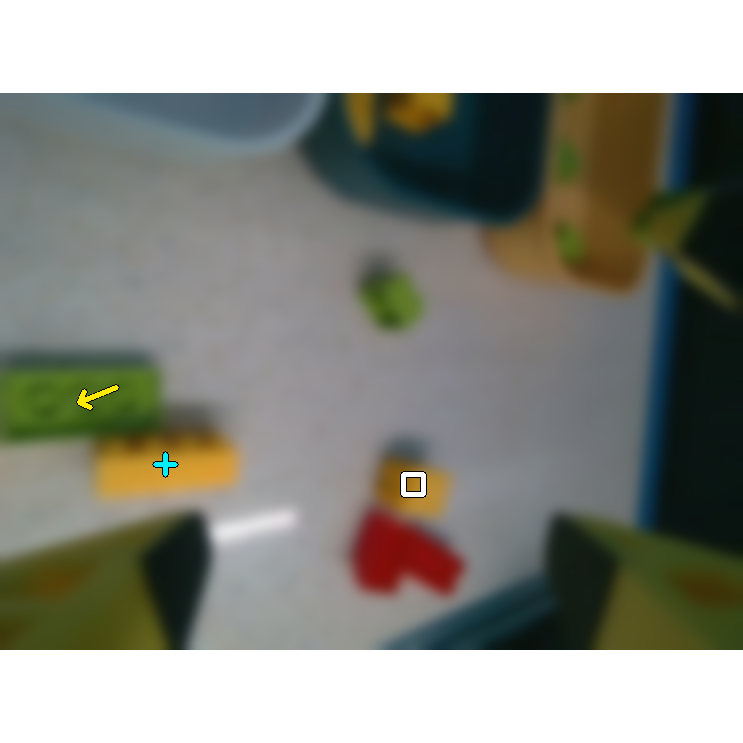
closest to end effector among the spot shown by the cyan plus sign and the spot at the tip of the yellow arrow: the spot shown by the cyan plus sign
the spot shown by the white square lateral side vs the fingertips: right
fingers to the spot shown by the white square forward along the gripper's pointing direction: 17 cm
